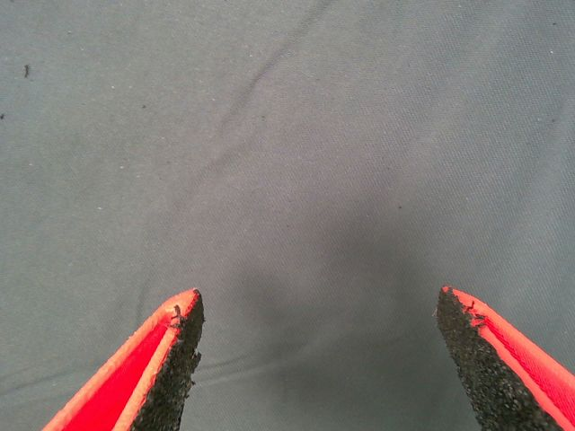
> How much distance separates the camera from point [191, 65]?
around 144 mm
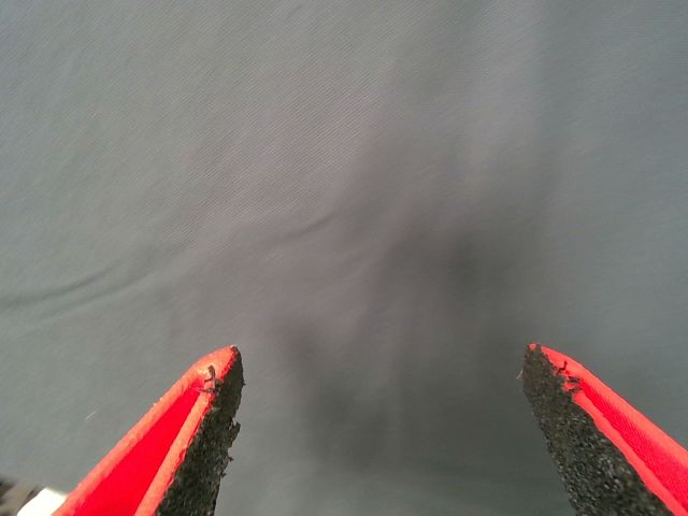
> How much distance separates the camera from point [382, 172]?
around 128 mm
